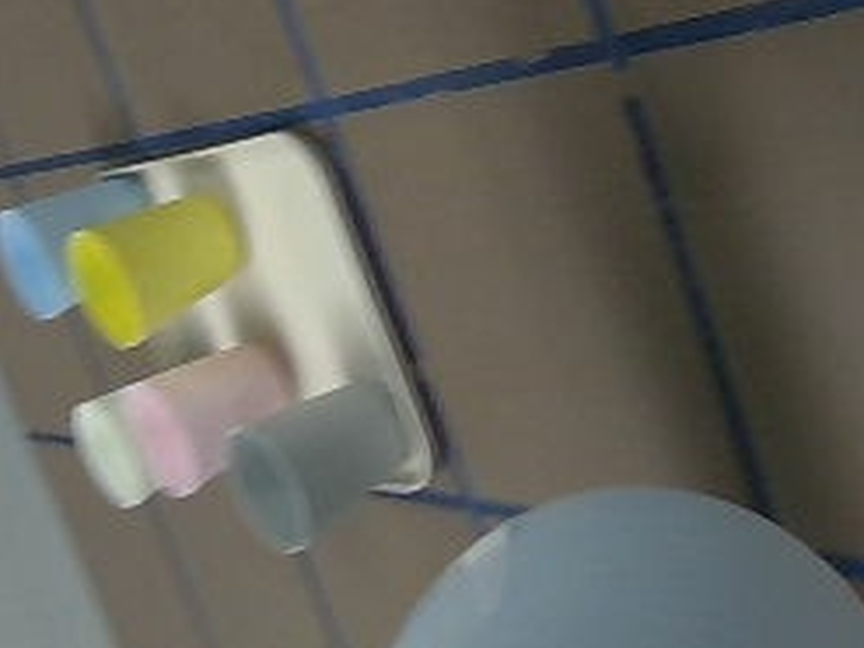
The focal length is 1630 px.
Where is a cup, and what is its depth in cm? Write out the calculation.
Position in the image: (316, 453)
Edge pixels: (240, 504), (402, 430)
Size in the image = sqrt((402 - 240)**2 + (504 - 430)**2) = 178 px
True size ~ 10.5 cm
Distance from the camera = focal length * true size / size in the image = 1630 * 10.5 / 178 = 96.2 cm
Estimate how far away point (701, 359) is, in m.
0.71
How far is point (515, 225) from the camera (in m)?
0.77
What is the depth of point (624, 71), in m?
0.67
